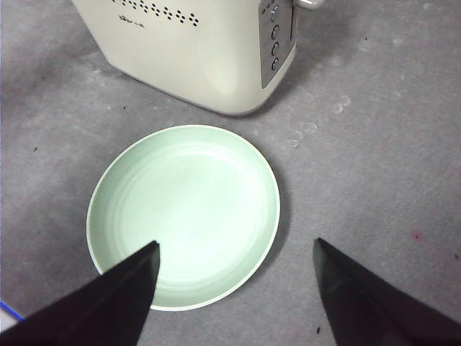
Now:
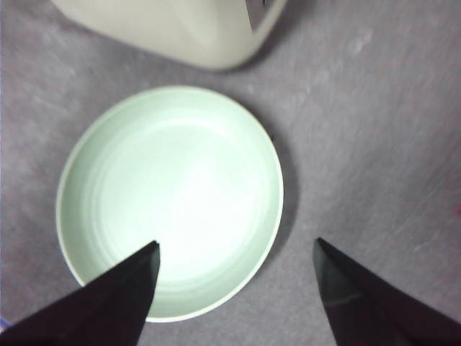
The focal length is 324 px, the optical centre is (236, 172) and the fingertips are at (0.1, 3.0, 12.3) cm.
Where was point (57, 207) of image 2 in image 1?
[89, 212]
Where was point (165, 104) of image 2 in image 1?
[186, 136]
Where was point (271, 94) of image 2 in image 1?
[271, 137]
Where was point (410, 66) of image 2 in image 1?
[378, 126]
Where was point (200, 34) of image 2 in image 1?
[224, 86]
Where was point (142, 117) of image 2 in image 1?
[167, 146]
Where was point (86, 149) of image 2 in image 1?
[117, 168]
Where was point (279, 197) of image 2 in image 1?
[276, 214]
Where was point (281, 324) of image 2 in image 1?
[271, 322]
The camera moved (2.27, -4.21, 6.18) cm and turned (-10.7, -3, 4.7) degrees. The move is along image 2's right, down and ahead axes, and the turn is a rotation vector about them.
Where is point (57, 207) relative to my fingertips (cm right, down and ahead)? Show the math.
Same point in image 1: (89, 212)
Lens distortion: small
With the camera's turn undone = (89, 212) rotated by (10.7, 3, -4.7) degrees = (111, 162)
Disparity in x = 111 − 57 = 54 px
Pixels from centre = 111 − 236 = -125 px
Depth = (focal length × move right − pixels from centre × move ahead) ÷ disparity = (324 × 2.27 − (-125) × 6.18) ÷ 54 = (735.48 − (-772.5)) ÷ 54 = 1507.98 ÷ 54 = 27.9 cm
Right of the camera ≈ -15.2 cm
Down from the camera ≈ 3.1 cm
Offset = (right, down, depth) − fingertips = (-15.2, 3.1, 27.9) − (0.1, 3.0, 12.3) = (-15.3, 0.1, 15.6) cm
Would closing now pinch that exact spot? no
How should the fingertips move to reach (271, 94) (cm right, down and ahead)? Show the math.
Same point in image 1: (271, 137)
Lens distortion: small
With the camera's turn undone = (271, 137) rotated by (10.7, 3, -4.7) degrees = (284, 70)
Disparity in y = 70 − 94 = -24 px
Pixels from centre = 70 − 172 = -102 px
Depth = (focal length × move down − pixels from centre × move ahead) ÷ disparity = (324 × (-4.21) − (-102) × 6.18) ÷ (-24) = (-1364.04 − (-630.36)) ÷ (-24) = -733.68 ÷ (-24) = 30.6 cm
Right of the camera = (x − centre x) × depth ÷ focal length = (271 − 236) × 30.6 ÷ 324 = 3.3 cm
Down from the camera = (y − centre y) × depth ÷ focal length = (94 − 172) × 30.6 ÷ 324 = -7.4 cm
Offset = (right, down, depth) − fingertips = (3.3, -7.4, 30.6) − (0.1, 3.0, 12.3) = (3.2, -10.4, 18.3) cm
Would closing now pinch that exact spot? no
